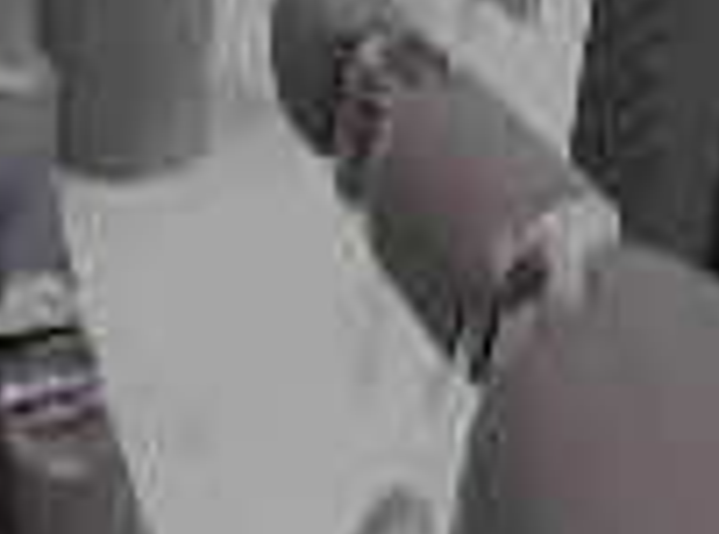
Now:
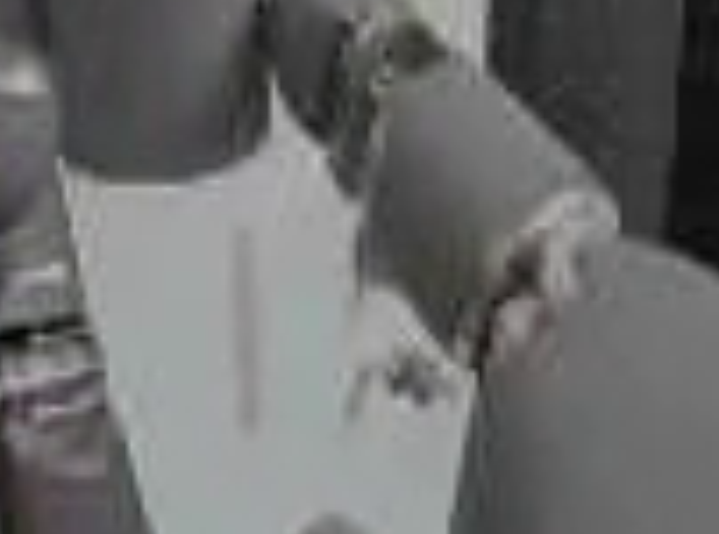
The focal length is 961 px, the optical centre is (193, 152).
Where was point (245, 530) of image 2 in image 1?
[344, 482]
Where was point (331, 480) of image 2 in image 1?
[410, 459]
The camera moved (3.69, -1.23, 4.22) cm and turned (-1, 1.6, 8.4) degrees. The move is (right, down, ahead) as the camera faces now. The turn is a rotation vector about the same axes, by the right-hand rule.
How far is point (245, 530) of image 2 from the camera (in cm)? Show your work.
In image 1: (344, 482)
Lens distortion: too large to triangulate
Depth by eye ~ 26.1 cm
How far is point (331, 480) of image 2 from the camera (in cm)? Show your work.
In image 1: (410, 459)
Lens distortion: too large to triangulate
Depth by eye ~ 29.7 cm
